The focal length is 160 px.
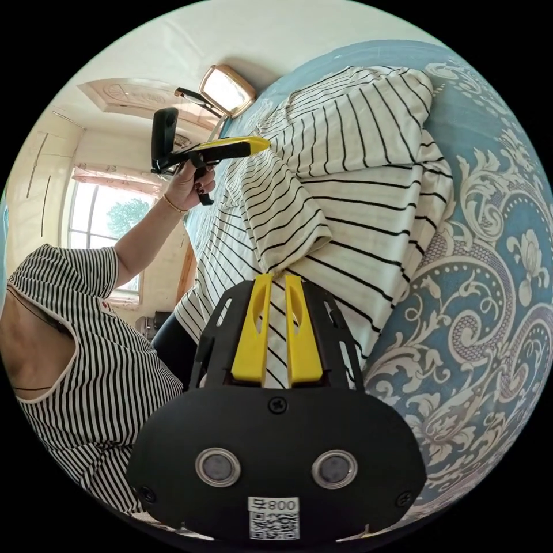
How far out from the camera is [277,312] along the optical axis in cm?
21.0

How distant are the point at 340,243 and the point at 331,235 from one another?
1.4 cm

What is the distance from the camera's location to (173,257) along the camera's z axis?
11.144 ft

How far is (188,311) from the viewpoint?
1.421 feet

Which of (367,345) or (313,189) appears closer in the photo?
(367,345)

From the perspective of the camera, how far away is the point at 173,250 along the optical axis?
330.6 centimetres

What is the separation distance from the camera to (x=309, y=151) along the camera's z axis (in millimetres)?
211

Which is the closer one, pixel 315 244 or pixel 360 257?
pixel 360 257

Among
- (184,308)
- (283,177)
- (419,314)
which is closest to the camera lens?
(419,314)

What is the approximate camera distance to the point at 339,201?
0.167m

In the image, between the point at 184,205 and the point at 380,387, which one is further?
the point at 184,205

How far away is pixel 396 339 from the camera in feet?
0.373

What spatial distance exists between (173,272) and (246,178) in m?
4.052

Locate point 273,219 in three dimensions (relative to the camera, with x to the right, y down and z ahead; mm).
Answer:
(-2, -100, 247)

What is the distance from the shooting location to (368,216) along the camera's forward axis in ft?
0.461

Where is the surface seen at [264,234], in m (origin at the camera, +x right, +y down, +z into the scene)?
(-0.018, -0.076, 0.251)

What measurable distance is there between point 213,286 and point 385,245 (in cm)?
38.6

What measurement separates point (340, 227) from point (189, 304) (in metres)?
0.448

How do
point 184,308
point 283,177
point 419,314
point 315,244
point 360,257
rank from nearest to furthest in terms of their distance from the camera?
1. point 419,314
2. point 360,257
3. point 315,244
4. point 283,177
5. point 184,308

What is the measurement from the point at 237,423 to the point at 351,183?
223 mm

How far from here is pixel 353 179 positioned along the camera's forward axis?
0.510 feet

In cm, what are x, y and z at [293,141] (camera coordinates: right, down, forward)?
(3.6, -28.0, 25.3)

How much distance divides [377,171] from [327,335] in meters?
0.179
